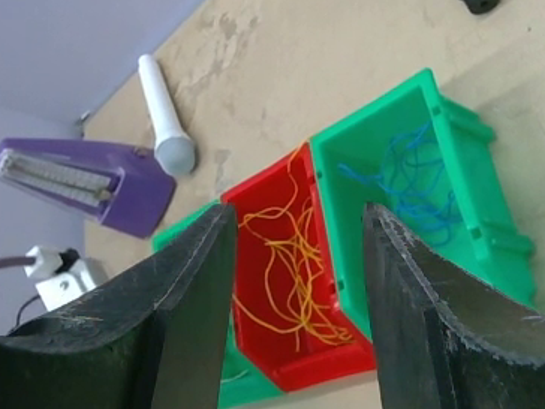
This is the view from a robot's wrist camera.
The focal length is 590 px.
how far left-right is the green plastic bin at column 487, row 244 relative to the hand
Maybe 11.3 cm to the right.
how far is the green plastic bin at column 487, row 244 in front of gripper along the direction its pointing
10.0 cm ahead.
